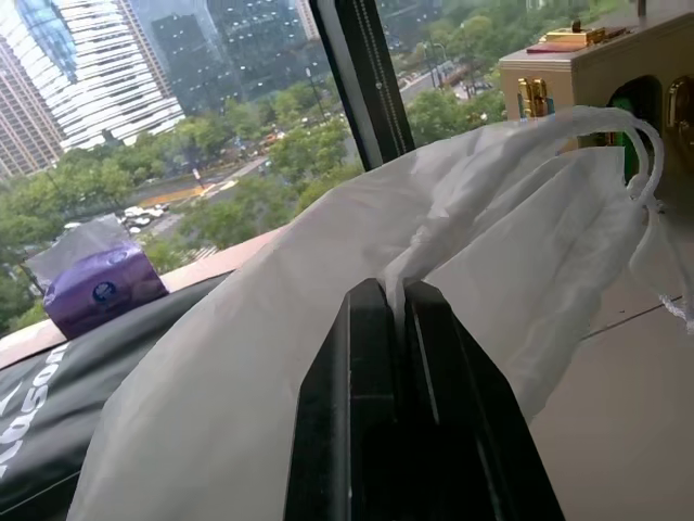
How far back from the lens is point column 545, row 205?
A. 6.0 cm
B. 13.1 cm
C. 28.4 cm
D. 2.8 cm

B

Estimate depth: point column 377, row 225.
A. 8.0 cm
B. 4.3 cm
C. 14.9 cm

C

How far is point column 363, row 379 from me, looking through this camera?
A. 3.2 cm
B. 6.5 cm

B

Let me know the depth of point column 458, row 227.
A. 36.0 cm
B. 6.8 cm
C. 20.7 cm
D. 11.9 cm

D

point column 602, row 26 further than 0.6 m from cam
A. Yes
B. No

B

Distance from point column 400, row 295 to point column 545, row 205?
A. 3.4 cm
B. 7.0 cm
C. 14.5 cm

B

